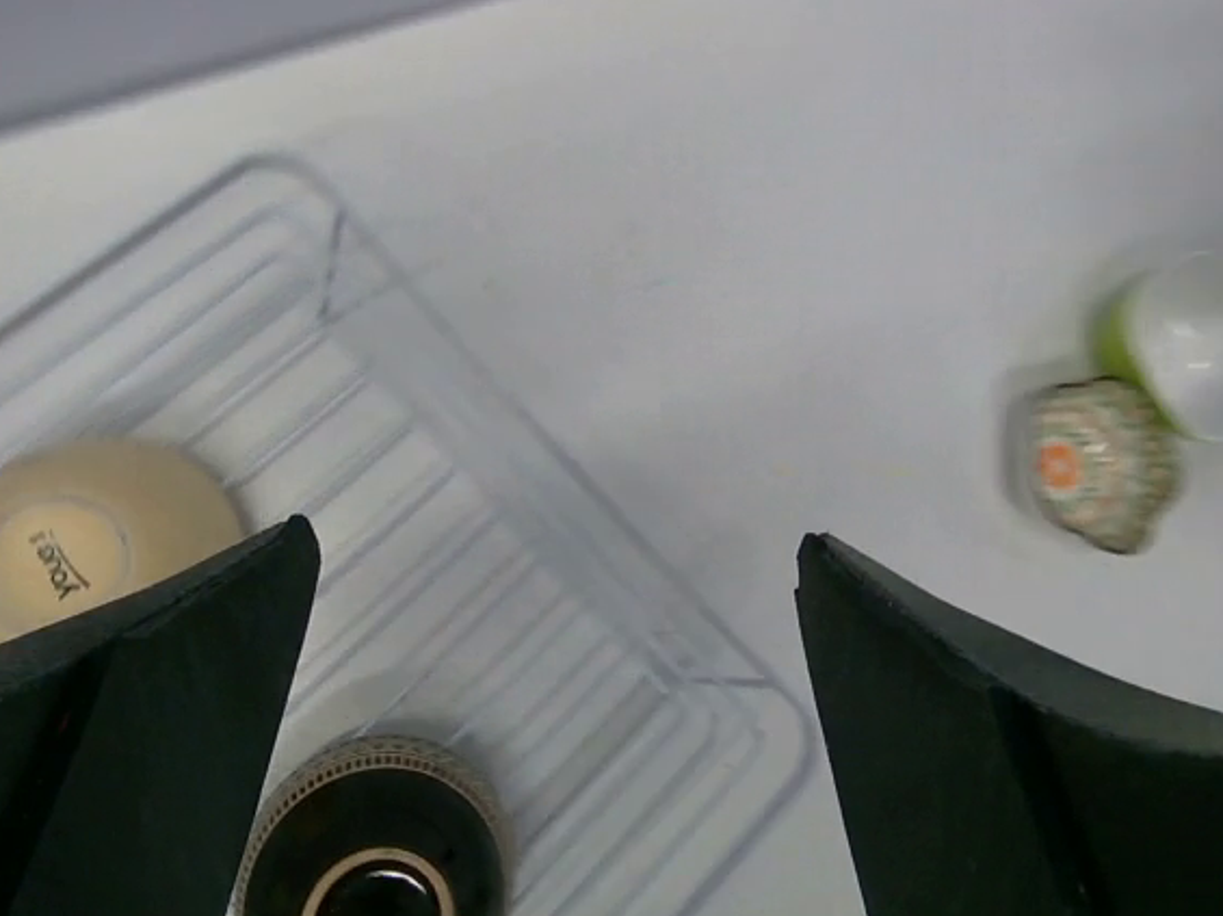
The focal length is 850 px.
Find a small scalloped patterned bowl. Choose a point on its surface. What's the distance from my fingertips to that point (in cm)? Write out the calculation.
Where the fingertips would meet: pixel (554, 548), depth ~ 14.9 cm
Small scalloped patterned bowl: pixel (1102, 468), depth ~ 46.6 cm
Forward = object depth - fingertip depth = 46.6 - 14.9 = 31.7 cm
Right of the fingertips ~ 29.2 cm
Down from the fingertips ~ -0.6 cm
Distance = sqrt(forward**2 + right**2 + down**2) = sqrt(31.7**2 + 29.2**2 + (-0.6)**2) = 43.1 cm
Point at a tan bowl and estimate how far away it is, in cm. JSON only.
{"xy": [83, 522], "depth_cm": 27.9}
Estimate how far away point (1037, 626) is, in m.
0.46
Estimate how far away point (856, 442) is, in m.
0.45
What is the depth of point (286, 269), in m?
0.39
